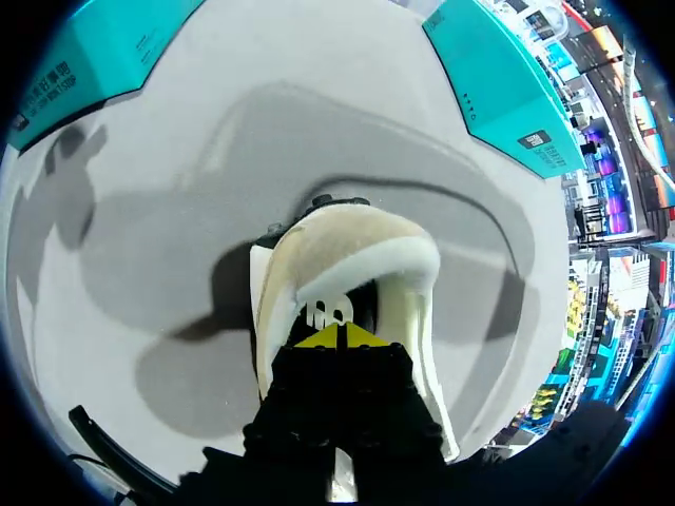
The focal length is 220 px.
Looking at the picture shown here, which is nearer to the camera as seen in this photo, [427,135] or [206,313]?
[206,313]

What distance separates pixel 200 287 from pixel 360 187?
15.1 centimetres

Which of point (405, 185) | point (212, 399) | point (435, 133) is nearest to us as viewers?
point (212, 399)

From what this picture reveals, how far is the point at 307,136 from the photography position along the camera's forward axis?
17.3 cm

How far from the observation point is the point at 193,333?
131mm

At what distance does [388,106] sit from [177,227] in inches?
9.12

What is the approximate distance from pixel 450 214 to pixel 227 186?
0.717 feet

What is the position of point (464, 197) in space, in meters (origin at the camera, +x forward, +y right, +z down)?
(0.235, 0.146, -0.055)

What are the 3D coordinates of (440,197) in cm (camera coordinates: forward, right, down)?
(22.0, 10.4, -4.9)

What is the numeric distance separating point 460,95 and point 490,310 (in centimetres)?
31.5

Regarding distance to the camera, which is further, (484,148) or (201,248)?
(484,148)

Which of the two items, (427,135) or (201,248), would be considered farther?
(427,135)

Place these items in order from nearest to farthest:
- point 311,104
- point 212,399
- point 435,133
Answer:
point 212,399 < point 311,104 < point 435,133

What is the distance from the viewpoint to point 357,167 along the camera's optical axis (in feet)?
0.61

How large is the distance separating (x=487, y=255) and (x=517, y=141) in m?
0.20

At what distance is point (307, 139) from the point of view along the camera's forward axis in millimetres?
173

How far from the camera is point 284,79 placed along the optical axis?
0.554 ft

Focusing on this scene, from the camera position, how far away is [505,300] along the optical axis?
0.26 meters

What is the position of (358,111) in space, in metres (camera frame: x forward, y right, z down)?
(0.193, 0.015, -0.130)

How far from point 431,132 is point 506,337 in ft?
1.07

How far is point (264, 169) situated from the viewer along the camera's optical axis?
0.16 meters

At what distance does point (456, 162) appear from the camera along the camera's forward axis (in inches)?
9.29

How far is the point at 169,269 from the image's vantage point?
5.05 inches
